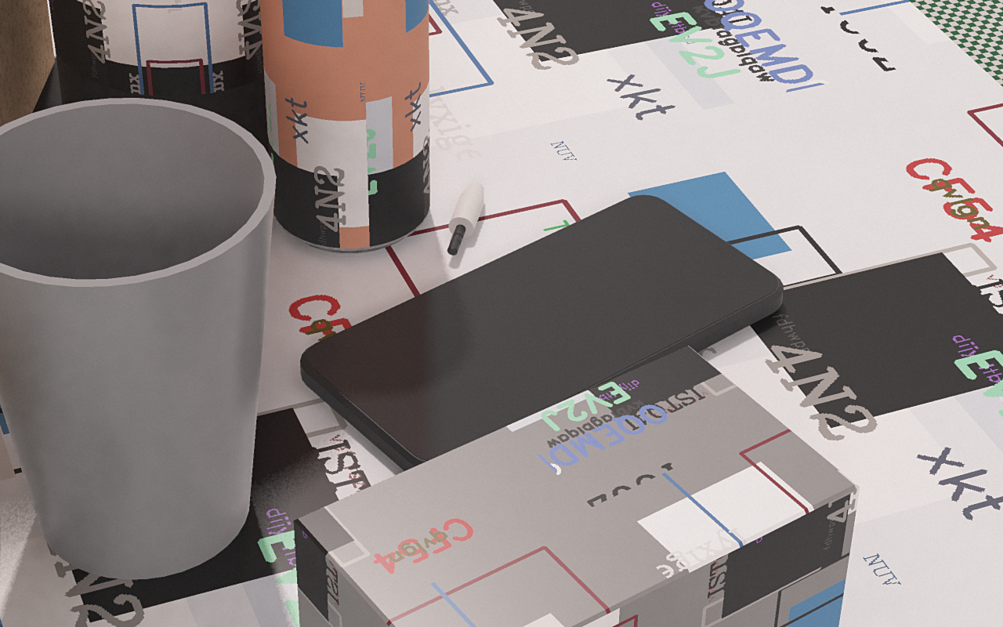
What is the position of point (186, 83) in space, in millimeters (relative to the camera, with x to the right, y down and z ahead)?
(-104, -76, 727)

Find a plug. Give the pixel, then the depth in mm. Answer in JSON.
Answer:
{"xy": [465, 215], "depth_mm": 732}

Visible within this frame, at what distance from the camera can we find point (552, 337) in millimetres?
682

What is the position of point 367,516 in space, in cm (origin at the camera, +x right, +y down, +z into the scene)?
(-3.1, 4.8, 52.0)

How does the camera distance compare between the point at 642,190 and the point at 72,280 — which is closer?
the point at 72,280

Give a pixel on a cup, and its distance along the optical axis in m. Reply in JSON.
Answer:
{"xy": [138, 352], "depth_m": 0.547}

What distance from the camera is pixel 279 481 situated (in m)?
0.640

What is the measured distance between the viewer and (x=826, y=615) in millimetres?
555

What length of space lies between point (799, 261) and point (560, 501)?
0.229 metres

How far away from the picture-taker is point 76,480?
581 mm

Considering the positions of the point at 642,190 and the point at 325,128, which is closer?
the point at 325,128

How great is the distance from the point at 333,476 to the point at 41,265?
104mm

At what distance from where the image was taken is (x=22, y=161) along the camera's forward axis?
0.591 metres

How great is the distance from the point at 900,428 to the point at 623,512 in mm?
167

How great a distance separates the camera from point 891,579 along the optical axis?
611mm

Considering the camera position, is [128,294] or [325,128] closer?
[128,294]

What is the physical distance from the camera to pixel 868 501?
637 millimetres

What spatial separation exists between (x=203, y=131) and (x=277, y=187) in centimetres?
13.2

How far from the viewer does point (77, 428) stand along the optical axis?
0.566 meters
